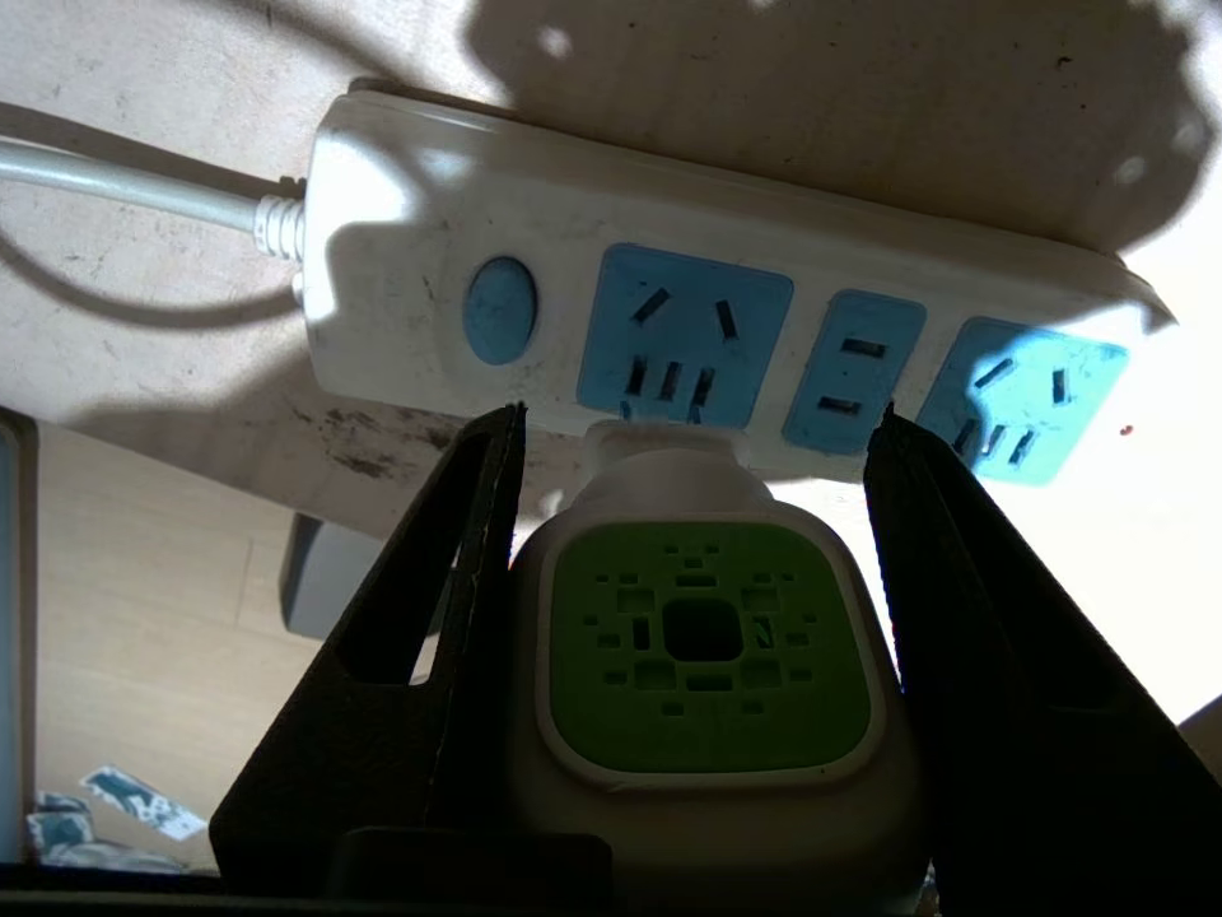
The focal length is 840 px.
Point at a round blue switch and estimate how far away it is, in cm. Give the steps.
Location: (500, 303)
Edges: (492, 363), (507, 257)
Apparent size = √((507 − 492)² + (363 − 257)²) = 107 px
Real size ≈ 2.0 cm
Distance from the camera = focal length × real size / apparent size = 840 × 2.0 / 107 = 15.7 cm
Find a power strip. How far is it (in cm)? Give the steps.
Location: (596, 282)
Edges: (306, 231), (1101, 403)
Apparent size = √((1101 − 306)² + (403 − 231)²) = 813 px
Real size ≈ 15.1 cm
Distance from the camera = focal length × real size / apparent size = 840 × 15.1 / 813 = 15.6 cm
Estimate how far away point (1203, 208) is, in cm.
16.6
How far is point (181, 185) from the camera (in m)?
0.160
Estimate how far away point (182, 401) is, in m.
0.198
